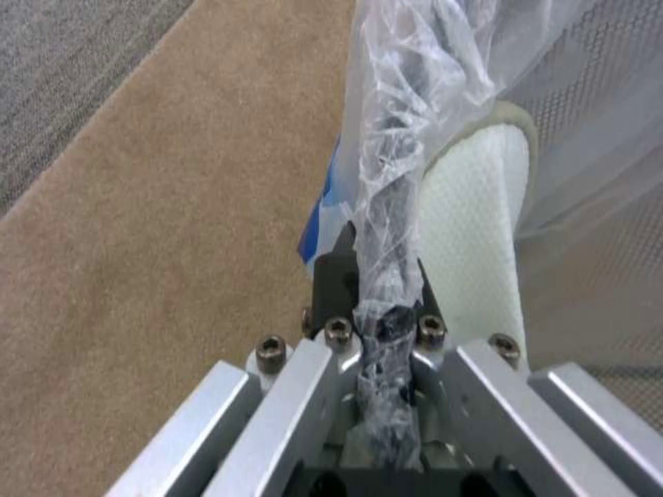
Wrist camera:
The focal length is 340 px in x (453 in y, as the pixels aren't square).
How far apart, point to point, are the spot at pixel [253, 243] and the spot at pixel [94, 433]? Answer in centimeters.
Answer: roughly 22.3 cm
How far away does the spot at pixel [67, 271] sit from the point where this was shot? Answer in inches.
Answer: roughly 14.5 in
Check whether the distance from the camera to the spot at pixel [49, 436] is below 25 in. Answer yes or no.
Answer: yes
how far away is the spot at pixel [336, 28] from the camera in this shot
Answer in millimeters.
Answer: roughly 591 mm
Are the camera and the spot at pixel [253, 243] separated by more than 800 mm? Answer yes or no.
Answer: no
